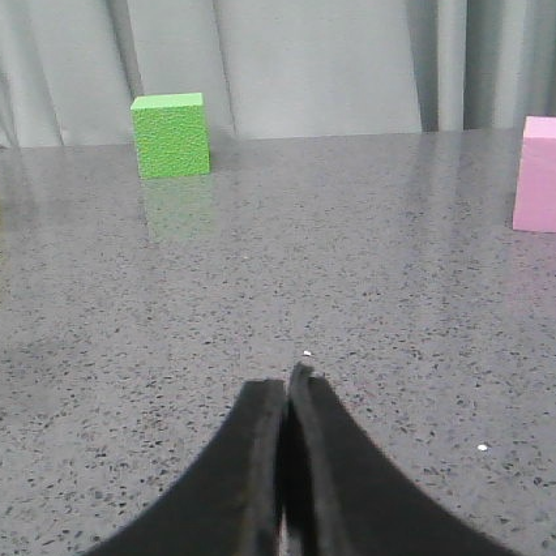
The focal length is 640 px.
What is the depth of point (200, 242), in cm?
41.7
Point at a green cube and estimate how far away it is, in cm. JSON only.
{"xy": [169, 122], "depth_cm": 53.9}
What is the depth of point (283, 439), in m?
0.104
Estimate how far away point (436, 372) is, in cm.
27.0
